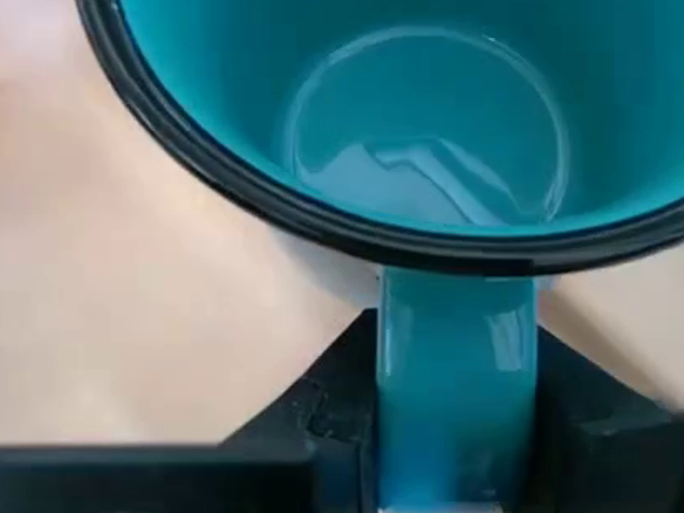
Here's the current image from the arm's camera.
**What's the distance to the surface at [343, 212] from the camera position? (in cm) Digits only.**
6.6

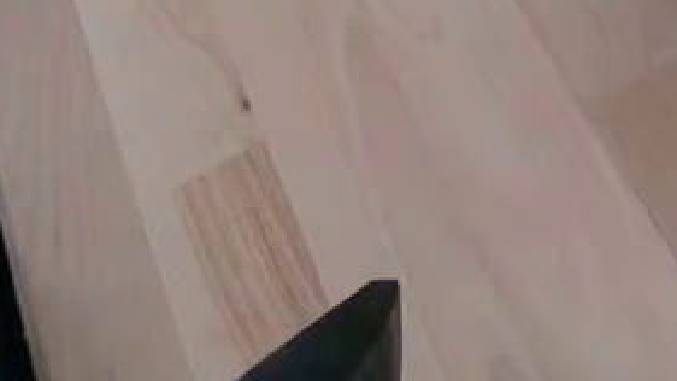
**What's the distance to the surface at [230, 143] from the camera position? (in cm) Digits only.**
26.7

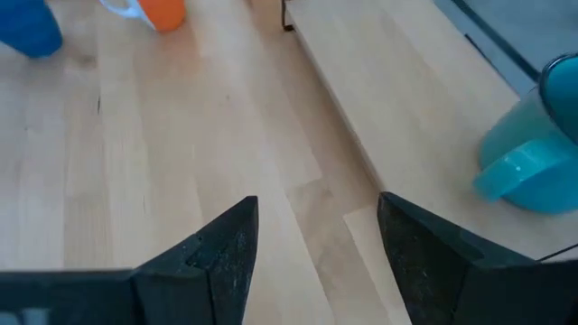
**What's the distance to the surface at [238, 227] from the camera position? (in cm) Digits only.**
7.8

